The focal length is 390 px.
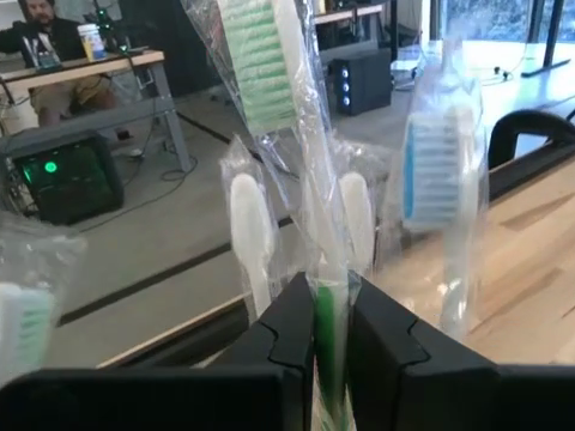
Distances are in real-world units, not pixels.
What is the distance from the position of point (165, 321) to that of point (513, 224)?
1.485 metres

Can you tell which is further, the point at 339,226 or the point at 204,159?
the point at 204,159

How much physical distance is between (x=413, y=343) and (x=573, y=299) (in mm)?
278

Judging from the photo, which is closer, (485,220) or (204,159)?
(485,220)

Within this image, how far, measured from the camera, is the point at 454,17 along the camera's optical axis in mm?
4636

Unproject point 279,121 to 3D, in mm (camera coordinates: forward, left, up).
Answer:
(80, 2, 19)

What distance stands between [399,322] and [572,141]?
19.81 inches

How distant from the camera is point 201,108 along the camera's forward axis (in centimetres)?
463.1

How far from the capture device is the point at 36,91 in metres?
2.567

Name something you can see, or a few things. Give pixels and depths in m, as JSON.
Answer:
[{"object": "green brush", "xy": [325, 335], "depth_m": 0.083}]

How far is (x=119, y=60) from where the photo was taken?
2.436 meters

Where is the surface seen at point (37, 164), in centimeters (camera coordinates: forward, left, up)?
(230.3, 148.2, 30.3)

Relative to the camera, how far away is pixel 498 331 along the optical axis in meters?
0.257

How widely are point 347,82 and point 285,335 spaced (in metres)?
3.517

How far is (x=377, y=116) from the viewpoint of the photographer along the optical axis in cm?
337.8

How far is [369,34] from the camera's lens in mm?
3457

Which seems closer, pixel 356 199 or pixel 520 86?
pixel 356 199

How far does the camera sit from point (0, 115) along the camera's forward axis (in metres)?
2.620
